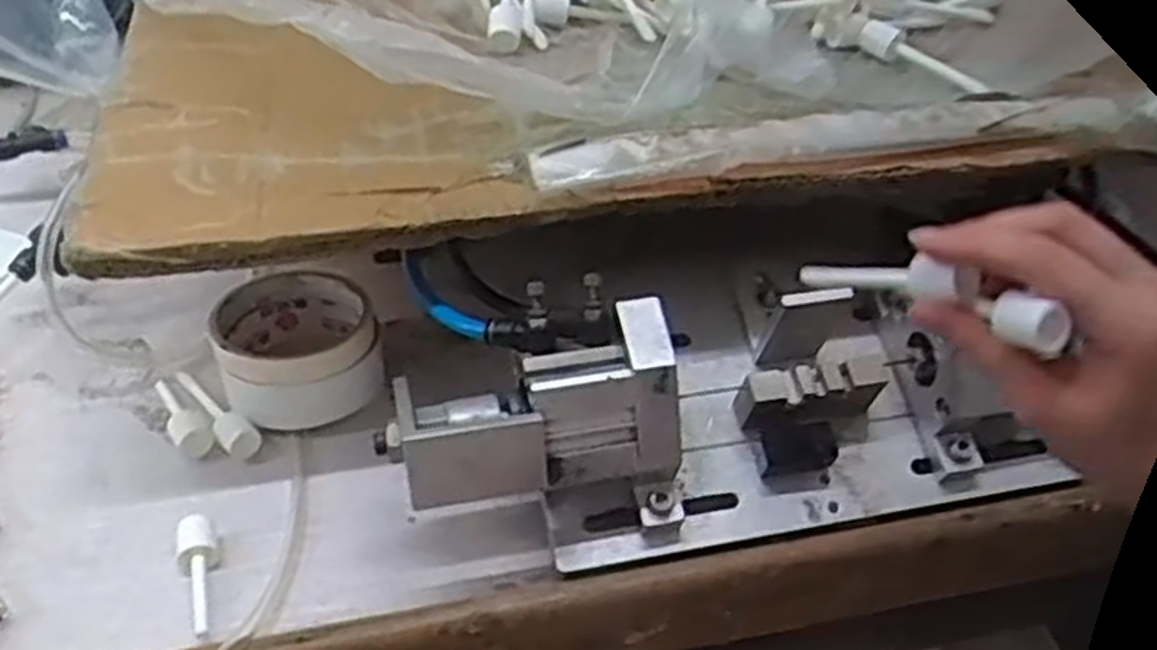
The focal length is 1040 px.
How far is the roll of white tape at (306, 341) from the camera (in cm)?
57.7
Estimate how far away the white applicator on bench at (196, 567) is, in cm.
48.5
